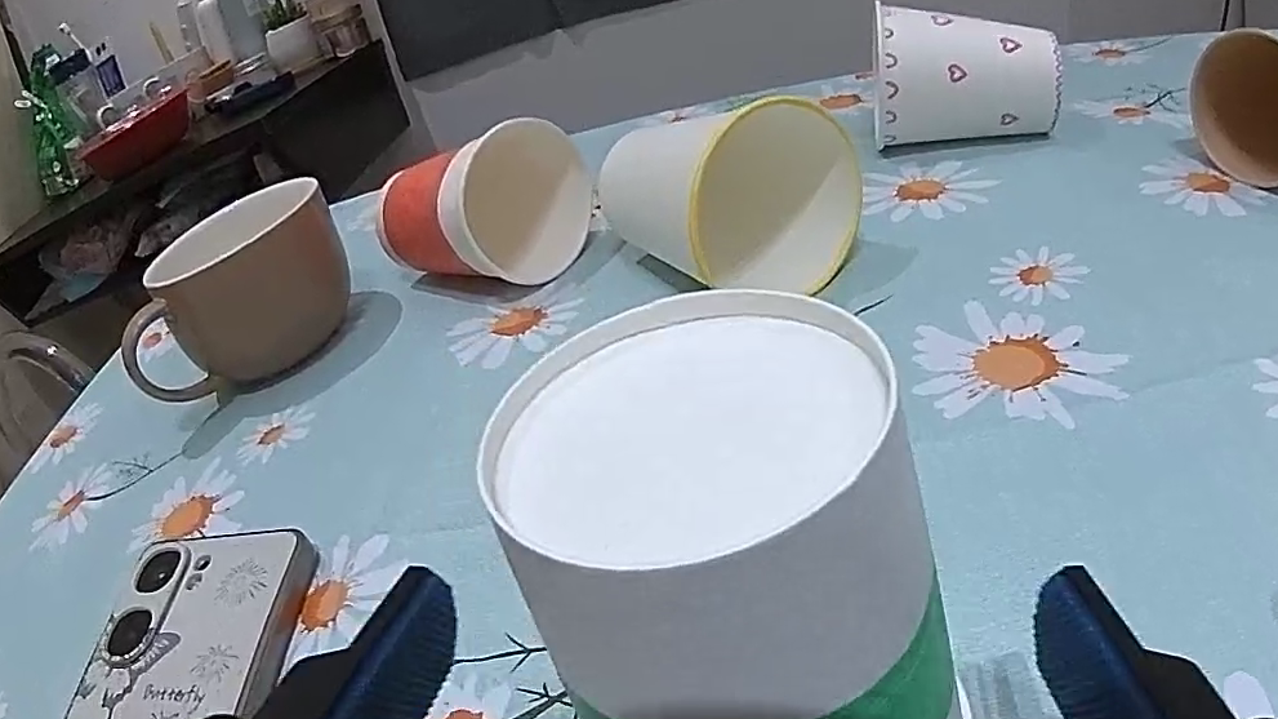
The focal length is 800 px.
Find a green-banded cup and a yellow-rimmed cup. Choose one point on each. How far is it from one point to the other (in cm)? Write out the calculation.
Green-banded cup: at (744, 618), depth ≈ 8.2 cm
Yellow-rimmed cup: at (744, 192), depth ≈ 27.8 cm
Gap in the image plane ≈ 8.7 cm
Depth gap = 27.8 - 8.2 = 19.6 cm
Straight-line distance = sqrt(gap in the image plane^2 + depth gap^2) = sqrt(8.7^2 + 19.6^2) = 21.4 cm
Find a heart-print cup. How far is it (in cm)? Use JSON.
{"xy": [963, 76], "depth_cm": 34.9}
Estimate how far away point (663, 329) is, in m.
0.117
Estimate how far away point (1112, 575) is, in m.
0.165
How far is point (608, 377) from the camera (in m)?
0.110
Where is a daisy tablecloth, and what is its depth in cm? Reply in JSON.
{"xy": [1131, 322], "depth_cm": 24.0}
